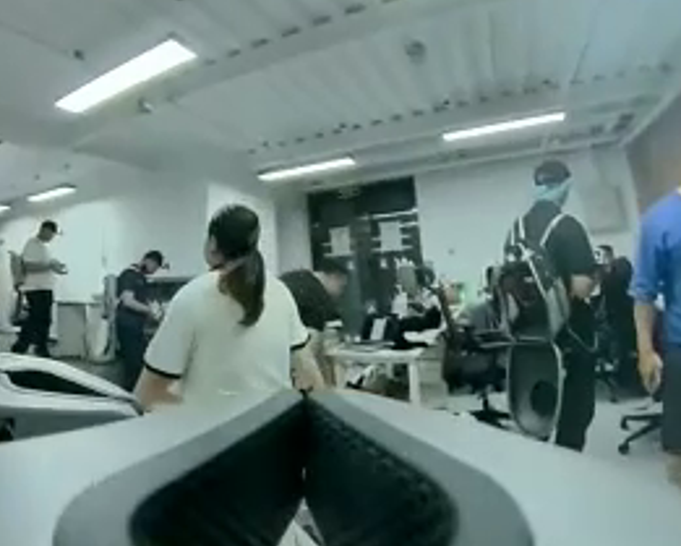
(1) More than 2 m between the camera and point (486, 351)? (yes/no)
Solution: Yes
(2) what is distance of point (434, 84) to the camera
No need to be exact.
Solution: Depth: 2.9 m.
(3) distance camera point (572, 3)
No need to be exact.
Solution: 1.8 m or so.
